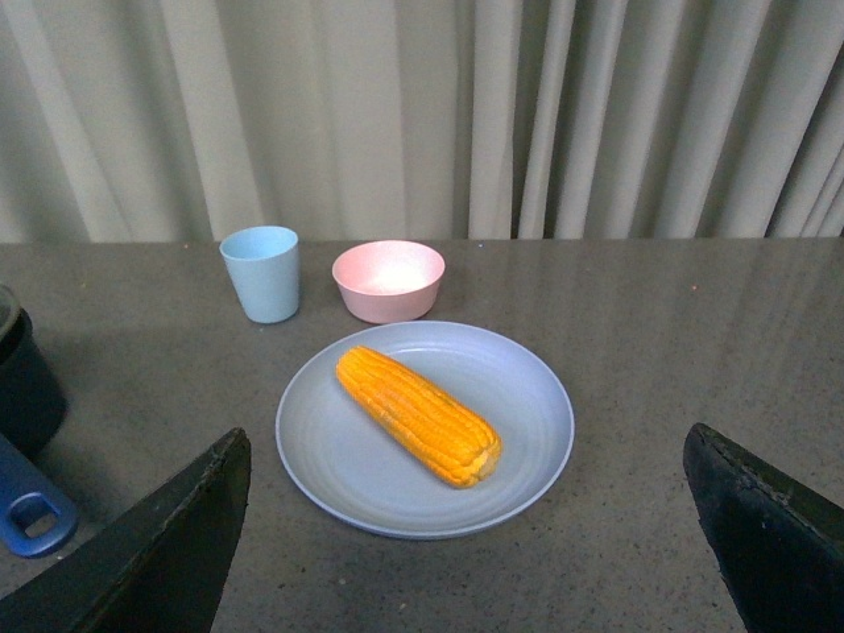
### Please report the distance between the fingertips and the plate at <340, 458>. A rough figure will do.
30 cm

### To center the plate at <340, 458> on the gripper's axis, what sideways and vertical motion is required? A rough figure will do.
7 cm left, 21 cm down

